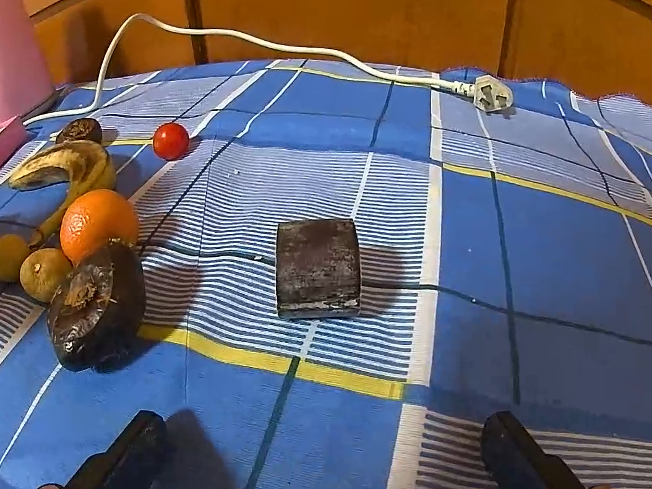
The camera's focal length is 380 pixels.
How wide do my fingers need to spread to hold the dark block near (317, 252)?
Maybe 0.026 metres.

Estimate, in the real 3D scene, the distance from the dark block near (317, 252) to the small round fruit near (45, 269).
Roughly 0.122 metres in a straight line.

